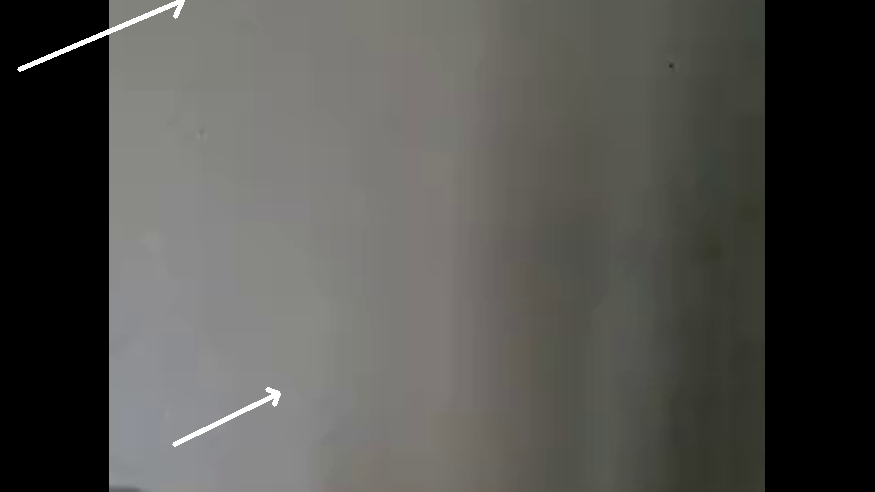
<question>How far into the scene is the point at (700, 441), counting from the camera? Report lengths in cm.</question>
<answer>63.7 centimetres</answer>
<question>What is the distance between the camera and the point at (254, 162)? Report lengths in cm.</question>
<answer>59.0 centimetres</answer>
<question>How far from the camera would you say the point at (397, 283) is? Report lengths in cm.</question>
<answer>60.6 centimetres</answer>
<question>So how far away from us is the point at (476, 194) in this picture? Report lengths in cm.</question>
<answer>60.7 centimetres</answer>
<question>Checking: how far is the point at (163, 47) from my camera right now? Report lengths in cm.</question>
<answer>57.8 centimetres</answer>
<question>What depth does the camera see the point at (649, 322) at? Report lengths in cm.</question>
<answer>62.6 centimetres</answer>
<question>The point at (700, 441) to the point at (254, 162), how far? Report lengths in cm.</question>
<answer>35.7 centimetres</answer>
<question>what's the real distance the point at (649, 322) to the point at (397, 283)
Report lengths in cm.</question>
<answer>17.1 centimetres</answer>
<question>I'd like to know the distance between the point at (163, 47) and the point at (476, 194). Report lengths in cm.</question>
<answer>22.2 centimetres</answer>
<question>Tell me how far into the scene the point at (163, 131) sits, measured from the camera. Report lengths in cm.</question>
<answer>58.2 centimetres</answer>
